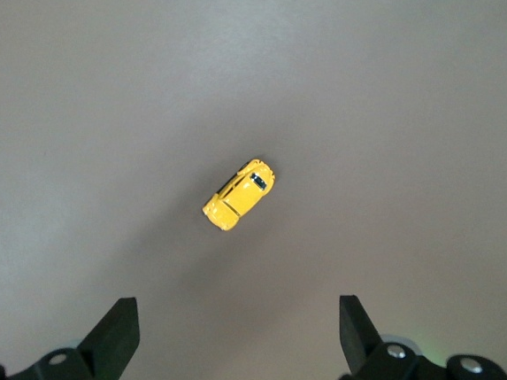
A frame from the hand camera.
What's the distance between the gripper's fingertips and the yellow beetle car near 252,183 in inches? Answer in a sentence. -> It measures 11.4 in.
